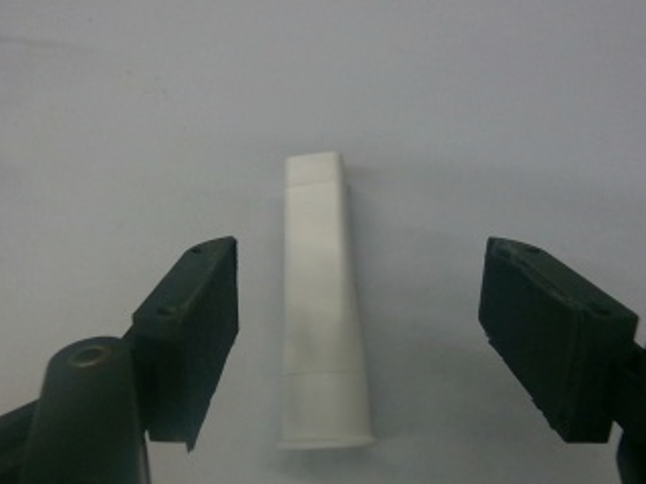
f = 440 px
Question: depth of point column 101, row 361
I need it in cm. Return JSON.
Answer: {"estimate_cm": 6.4}

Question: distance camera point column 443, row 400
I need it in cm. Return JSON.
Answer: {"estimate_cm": 12.8}

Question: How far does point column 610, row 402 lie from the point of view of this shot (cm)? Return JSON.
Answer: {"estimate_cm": 6.9}

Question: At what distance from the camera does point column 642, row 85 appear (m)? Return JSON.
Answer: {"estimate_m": 0.155}

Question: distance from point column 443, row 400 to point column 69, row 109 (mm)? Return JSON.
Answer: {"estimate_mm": 199}

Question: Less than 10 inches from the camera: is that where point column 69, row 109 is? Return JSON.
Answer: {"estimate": true}

